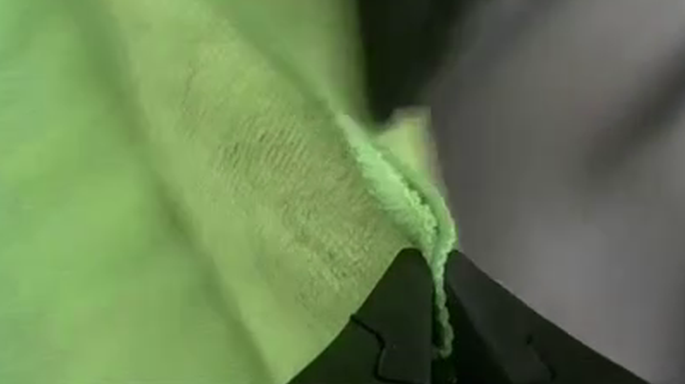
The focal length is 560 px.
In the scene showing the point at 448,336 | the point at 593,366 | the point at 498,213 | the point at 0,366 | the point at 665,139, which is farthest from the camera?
the point at 665,139

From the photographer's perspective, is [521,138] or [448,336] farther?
[521,138]

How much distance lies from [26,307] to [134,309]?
2.6cm

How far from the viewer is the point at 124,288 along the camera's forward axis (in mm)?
159

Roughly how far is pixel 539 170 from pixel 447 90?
2.55 inches

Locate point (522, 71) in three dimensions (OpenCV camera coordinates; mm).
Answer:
(96, -64, 287)

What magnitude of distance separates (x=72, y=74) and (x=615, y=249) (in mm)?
263

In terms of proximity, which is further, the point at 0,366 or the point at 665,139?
the point at 665,139

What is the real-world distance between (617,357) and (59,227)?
0.25 m

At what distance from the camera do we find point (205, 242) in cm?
16.8

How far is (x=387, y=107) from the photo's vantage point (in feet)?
0.57

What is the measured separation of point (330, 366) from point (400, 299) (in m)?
0.02

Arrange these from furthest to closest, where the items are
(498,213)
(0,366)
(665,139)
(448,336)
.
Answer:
(665,139), (498,213), (0,366), (448,336)

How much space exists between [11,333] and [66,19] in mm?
92

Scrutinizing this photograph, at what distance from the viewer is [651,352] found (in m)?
0.28

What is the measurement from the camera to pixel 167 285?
0.537 feet

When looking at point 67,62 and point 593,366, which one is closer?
point 593,366

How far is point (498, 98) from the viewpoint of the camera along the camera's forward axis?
271mm

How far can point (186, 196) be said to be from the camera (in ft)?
0.56

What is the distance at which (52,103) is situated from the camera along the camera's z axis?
164 mm

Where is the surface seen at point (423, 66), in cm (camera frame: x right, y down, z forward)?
(2.5, -3.8, 16.6)

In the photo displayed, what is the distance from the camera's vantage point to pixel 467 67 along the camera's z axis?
265 mm

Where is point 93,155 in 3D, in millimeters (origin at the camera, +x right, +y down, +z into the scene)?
(-72, -11, 165)
